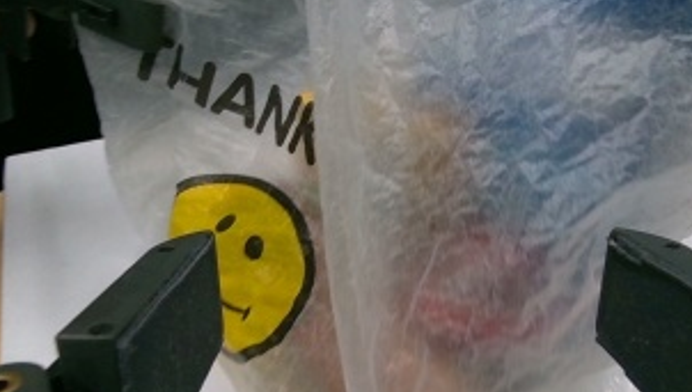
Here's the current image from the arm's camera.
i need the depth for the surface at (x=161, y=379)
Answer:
7.4cm.
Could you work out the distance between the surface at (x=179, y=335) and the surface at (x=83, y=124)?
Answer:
121.7cm.
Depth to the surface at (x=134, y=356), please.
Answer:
6.6cm.
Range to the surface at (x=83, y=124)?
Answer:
114.6cm.
